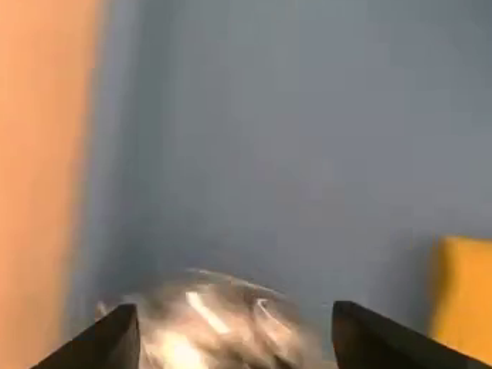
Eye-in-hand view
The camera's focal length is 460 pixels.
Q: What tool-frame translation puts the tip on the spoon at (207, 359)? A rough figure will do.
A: left by 0.01 metres, down by 0.02 metres and forward by 0.01 metres
